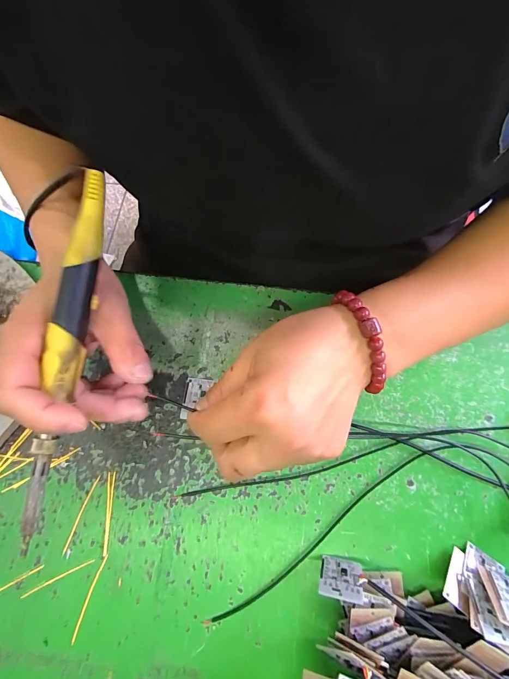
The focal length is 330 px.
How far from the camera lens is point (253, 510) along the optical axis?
0.23 meters

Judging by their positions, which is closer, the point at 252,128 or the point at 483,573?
the point at 252,128

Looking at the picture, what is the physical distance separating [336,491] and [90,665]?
0.19m

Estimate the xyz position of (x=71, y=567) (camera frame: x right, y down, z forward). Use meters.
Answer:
(-0.126, 0.156, 0.225)

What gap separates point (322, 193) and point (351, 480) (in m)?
0.19

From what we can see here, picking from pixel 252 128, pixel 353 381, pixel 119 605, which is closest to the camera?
pixel 252 128

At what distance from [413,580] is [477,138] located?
25.4 cm

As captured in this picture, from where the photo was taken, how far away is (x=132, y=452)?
0.810 feet

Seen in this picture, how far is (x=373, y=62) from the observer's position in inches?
4.82

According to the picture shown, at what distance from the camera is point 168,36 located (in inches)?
5.56

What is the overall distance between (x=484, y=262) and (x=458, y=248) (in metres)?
0.02

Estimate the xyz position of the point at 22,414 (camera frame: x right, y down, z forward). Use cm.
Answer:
(-11.2, 3.6, 15.8)

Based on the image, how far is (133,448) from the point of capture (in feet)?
0.81

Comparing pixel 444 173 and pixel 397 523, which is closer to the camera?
pixel 444 173

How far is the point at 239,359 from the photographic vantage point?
200 mm

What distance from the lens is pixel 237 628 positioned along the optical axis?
21.0 centimetres

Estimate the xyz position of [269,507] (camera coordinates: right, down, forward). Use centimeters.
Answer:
(1.1, 11.8, 23.1)

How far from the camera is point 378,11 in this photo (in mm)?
113

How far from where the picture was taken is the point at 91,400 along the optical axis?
199 millimetres

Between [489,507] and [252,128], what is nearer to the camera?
[252,128]

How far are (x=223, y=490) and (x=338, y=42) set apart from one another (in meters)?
0.25

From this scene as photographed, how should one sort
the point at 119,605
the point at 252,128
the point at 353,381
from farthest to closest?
the point at 119,605, the point at 353,381, the point at 252,128

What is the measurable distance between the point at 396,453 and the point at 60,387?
0.22 meters
